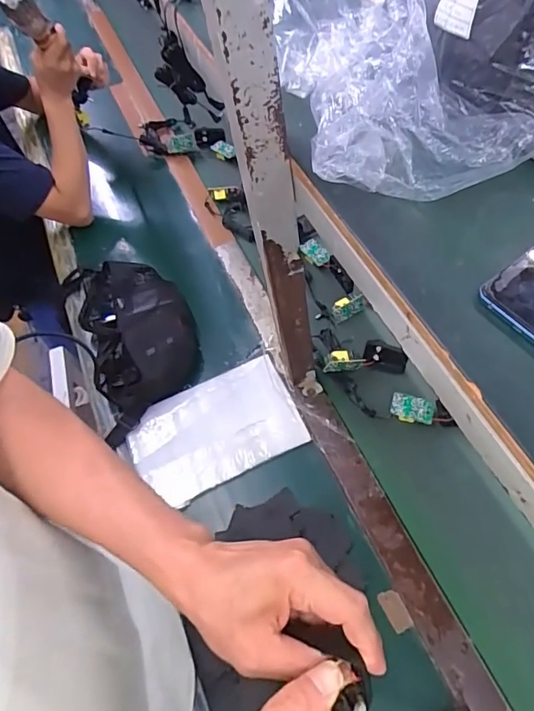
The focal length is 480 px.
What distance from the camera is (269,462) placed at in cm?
75.2

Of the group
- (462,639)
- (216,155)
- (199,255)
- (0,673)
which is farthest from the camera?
(216,155)

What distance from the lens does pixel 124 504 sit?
1.352 feet

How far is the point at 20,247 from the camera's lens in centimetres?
109.8

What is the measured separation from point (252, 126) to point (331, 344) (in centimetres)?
51.0

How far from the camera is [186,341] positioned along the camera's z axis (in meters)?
0.838

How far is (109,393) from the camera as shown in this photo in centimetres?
81.9

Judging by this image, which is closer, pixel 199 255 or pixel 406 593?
pixel 406 593

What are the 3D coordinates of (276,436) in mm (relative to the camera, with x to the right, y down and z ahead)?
(19, 122, 771)

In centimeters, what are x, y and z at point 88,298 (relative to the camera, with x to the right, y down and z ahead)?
(-32.6, -11.1, 91.7)

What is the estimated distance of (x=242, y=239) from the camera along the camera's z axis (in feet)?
3.314

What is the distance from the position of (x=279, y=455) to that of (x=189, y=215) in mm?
617

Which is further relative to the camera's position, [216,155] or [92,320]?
[216,155]

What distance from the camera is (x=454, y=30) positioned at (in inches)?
13.86

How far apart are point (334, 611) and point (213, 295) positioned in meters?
0.704

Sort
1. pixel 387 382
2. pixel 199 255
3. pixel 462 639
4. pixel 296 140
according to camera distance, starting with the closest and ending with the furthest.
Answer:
1. pixel 296 140
2. pixel 462 639
3. pixel 387 382
4. pixel 199 255

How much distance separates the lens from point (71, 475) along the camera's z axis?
1.374 feet

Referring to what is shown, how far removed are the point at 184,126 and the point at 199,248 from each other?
1.352ft

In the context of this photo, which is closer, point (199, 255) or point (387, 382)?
point (387, 382)

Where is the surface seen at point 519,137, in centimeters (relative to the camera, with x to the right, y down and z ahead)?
(20.0, -17.3, 34.2)

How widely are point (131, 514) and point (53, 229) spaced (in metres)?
0.855

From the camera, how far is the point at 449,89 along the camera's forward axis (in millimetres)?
392

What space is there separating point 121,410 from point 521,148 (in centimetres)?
67.5
